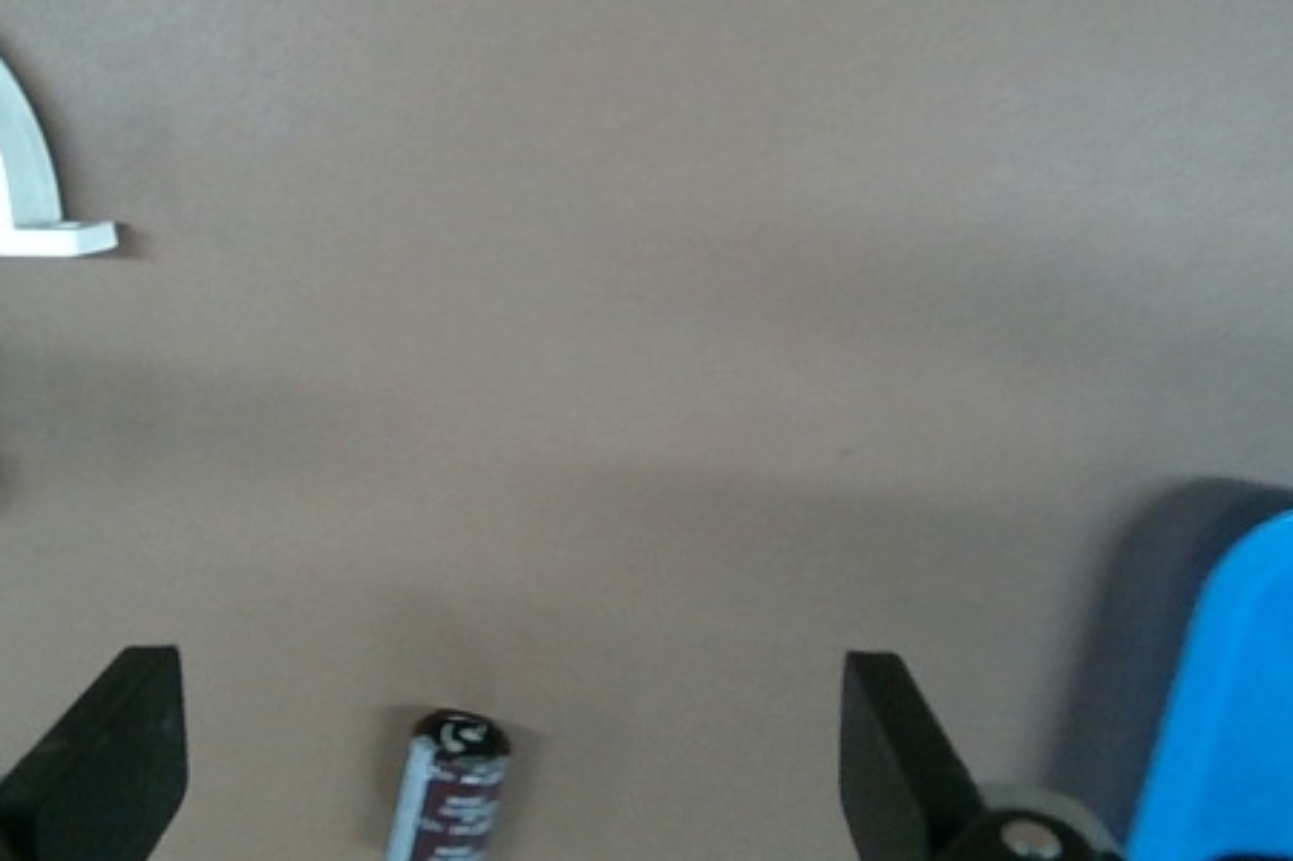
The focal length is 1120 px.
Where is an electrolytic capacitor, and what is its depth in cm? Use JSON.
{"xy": [450, 804], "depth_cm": 32.2}
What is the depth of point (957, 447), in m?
0.341
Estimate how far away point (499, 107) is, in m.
0.328
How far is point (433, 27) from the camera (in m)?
0.324
